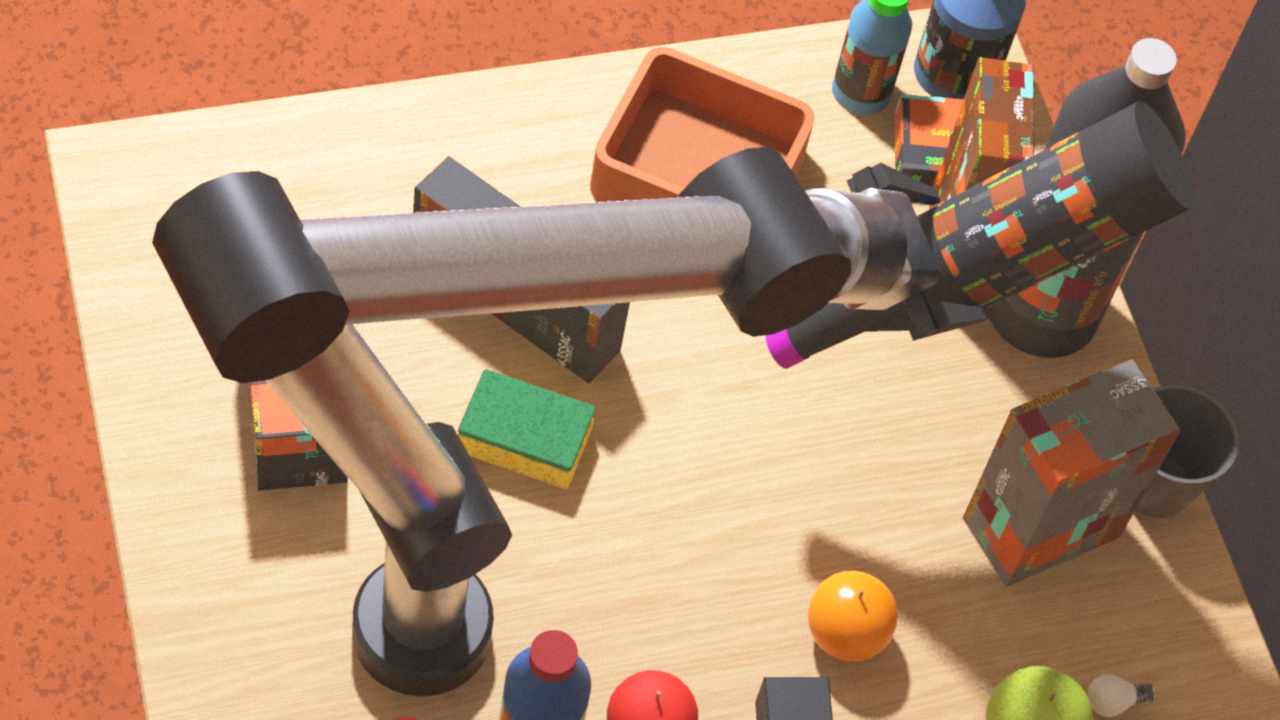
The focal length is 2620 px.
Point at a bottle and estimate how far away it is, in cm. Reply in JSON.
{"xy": [1028, 224], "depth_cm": 167.0}
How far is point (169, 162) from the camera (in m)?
1.979
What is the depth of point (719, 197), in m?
1.447
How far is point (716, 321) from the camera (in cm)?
195.7
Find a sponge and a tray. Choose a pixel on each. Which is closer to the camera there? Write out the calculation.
Sponge: pixel (526, 428), depth ≈ 185.4 cm
Tray: pixel (690, 127), depth ≈ 204.5 cm
Comparison: 185.4 < 204.5
Closer to the camera: sponge
